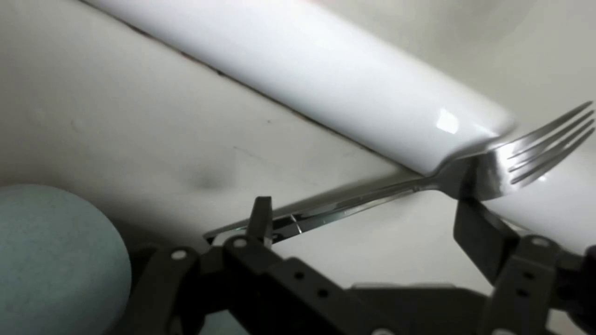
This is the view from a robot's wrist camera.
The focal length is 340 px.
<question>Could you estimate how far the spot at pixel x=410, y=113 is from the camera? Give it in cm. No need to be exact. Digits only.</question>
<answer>15</answer>
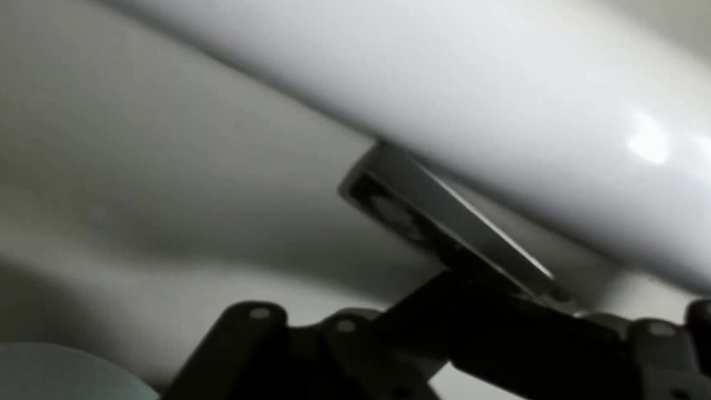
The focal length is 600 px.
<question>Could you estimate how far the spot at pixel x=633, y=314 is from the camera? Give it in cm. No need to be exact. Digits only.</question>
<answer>16</answer>
